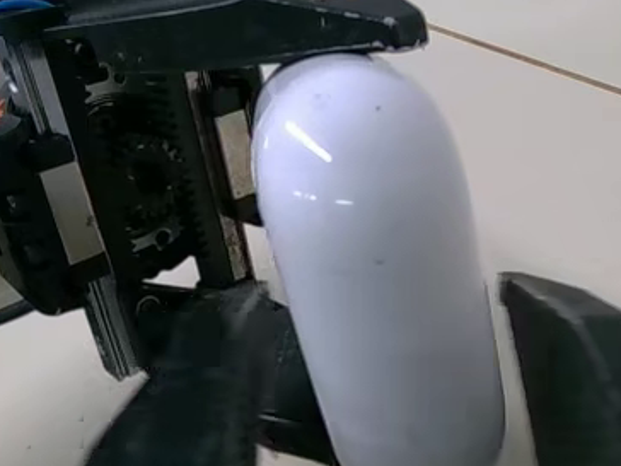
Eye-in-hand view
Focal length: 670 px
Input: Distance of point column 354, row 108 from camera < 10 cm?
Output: Yes
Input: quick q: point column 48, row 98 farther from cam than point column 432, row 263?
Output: Yes
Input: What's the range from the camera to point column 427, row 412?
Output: About 7.6 cm
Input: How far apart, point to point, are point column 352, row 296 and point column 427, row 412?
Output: About 1.7 cm
